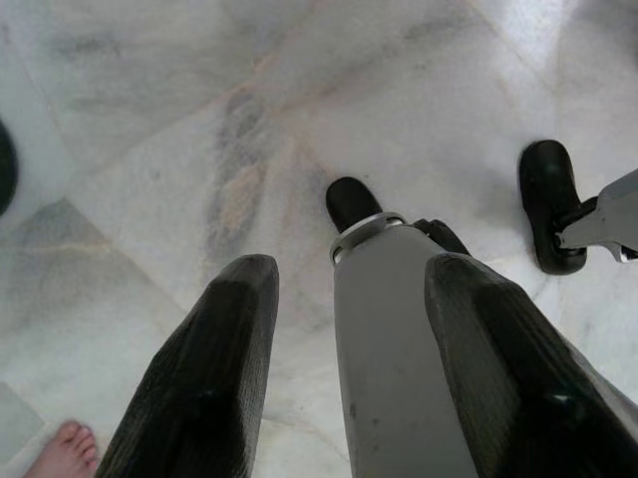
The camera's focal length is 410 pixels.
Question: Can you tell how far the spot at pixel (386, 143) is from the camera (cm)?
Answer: 60.3 cm.

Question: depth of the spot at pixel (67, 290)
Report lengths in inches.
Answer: 26.2 in.

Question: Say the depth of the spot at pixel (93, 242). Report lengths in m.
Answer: 0.649 m.

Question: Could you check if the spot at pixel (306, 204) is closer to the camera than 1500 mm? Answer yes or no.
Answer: Yes.

